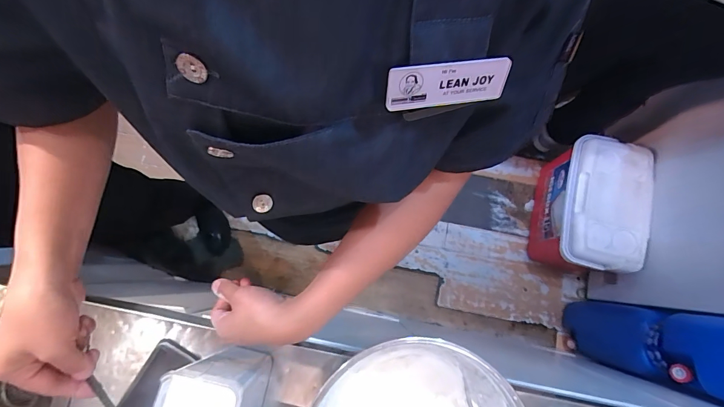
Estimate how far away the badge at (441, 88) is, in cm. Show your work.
Edges: (386, 90), (507, 77)
Physical size ≈ 7.3 cm
Size in the image = √((507 − 386)² + (90 − 77)²) = 122 px
Focal length ≈ 370 px
Distance from the camera = focal length × physical size / size in the image = 370 × 7.3 / 122 = 22.1 cm
